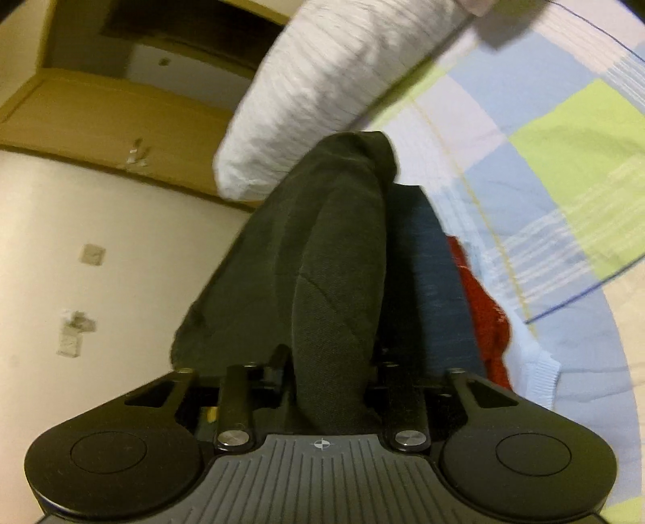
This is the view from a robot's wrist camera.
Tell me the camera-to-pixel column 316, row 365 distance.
3.8 inches
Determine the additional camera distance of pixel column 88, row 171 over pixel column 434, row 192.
32.3 inches
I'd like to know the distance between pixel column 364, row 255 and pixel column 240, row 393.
2.6 inches
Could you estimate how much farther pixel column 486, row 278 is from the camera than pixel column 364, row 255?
2.8 inches
